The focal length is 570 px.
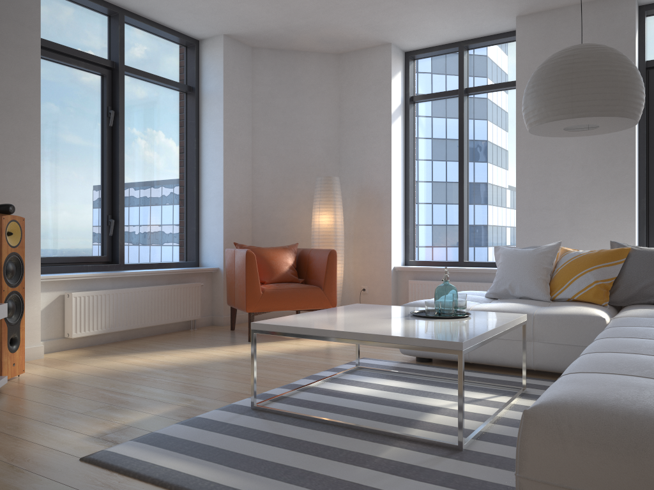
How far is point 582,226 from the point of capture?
5.06 meters

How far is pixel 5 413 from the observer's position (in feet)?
9.17

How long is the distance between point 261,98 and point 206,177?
42.9 inches

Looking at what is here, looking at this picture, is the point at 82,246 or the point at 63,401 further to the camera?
the point at 82,246

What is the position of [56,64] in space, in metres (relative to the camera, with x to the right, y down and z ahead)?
(-2.27, -1.52, 4.76)

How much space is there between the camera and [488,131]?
5979 millimetres

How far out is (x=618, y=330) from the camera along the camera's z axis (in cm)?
270

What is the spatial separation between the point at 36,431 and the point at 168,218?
11.4 ft

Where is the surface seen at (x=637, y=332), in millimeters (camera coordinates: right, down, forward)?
(1419, 402, 2592)

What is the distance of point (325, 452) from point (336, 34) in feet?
15.3

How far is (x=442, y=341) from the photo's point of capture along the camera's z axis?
7.55ft

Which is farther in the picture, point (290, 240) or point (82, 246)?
point (290, 240)

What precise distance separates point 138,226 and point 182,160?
908mm

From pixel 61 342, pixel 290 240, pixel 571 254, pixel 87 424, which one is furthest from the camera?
pixel 290 240

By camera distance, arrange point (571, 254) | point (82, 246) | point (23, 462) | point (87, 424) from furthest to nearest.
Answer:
point (82, 246)
point (571, 254)
point (87, 424)
point (23, 462)

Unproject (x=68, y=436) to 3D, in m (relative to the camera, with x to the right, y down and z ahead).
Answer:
(-1.12, 0.83, 2.46)

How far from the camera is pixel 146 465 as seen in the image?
2.10 meters

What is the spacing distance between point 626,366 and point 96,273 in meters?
4.01

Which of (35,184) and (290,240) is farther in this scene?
(290,240)

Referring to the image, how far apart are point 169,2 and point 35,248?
2487 millimetres

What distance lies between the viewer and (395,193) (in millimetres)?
6148

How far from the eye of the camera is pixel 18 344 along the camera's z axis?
3508 millimetres

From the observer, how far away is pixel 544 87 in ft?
9.48
